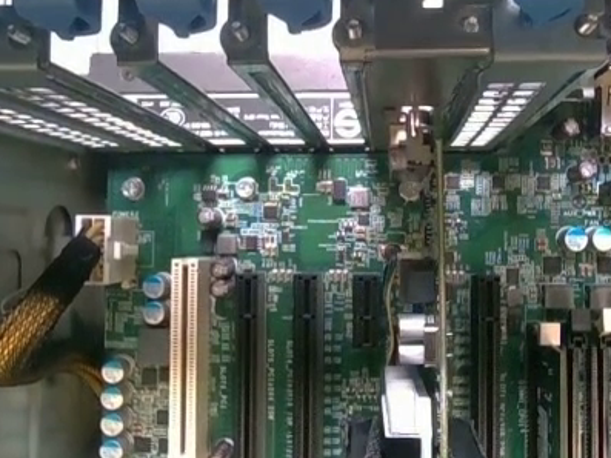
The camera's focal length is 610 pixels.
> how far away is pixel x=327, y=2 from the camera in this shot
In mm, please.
Approximately 99 mm.
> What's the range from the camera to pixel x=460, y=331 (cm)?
Maybe 20.8 cm.
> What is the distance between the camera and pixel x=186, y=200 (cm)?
Estimated at 22.4 cm.
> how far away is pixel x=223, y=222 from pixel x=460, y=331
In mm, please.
93 mm
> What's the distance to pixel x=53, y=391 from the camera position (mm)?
209 mm from the camera.
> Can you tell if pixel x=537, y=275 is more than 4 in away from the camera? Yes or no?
yes
